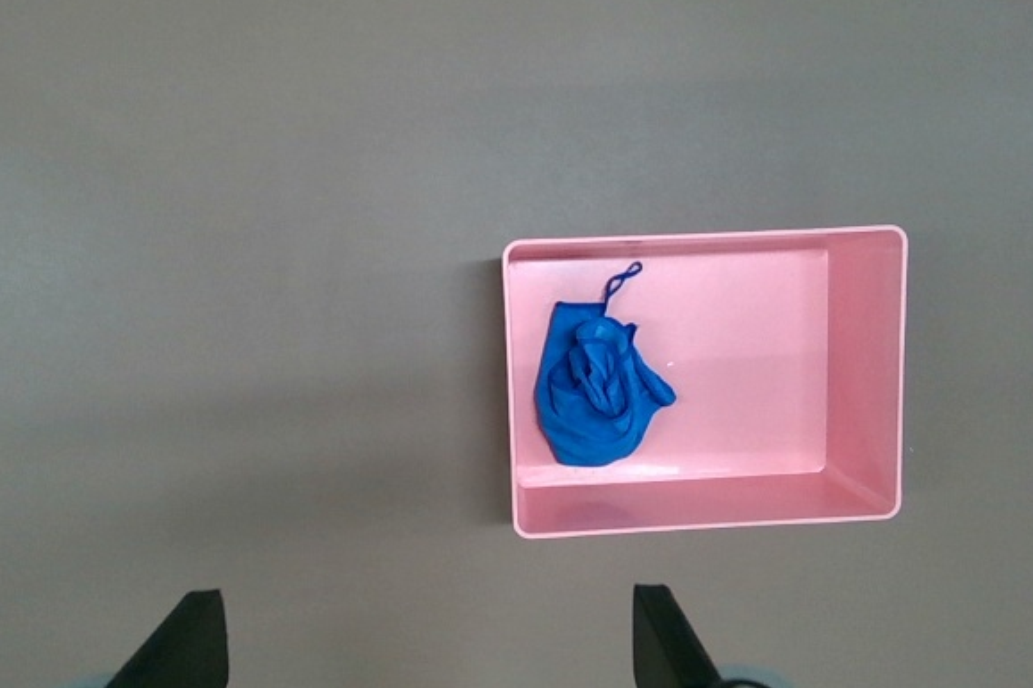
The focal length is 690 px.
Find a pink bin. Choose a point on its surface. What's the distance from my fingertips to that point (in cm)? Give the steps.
Where the fingertips would meet: pixel (429, 599), depth ≈ 16.4 cm
Pink bin: pixel (769, 328), depth ≈ 64.5 cm
Ahead = object depth − fingertip depth = 64.5 − 16.4 = 48.1 cm
Right of the fingertips ≈ 28.7 cm
Down from the fingertips ≈ -7.8 cm
Total distance = √(ahead² + right² + down²) = √(48.1² + 28.7² + (-7.8)²) = 56.6 cm
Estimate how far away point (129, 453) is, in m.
0.65
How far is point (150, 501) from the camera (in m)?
0.66
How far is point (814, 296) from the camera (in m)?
0.64
